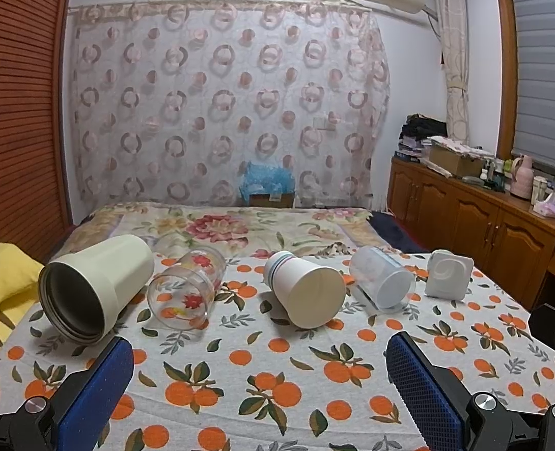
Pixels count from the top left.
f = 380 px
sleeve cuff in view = NO
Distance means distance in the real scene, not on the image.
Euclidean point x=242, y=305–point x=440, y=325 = 23.0 centimeters
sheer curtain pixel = x=225, y=102
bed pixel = x=261, y=412
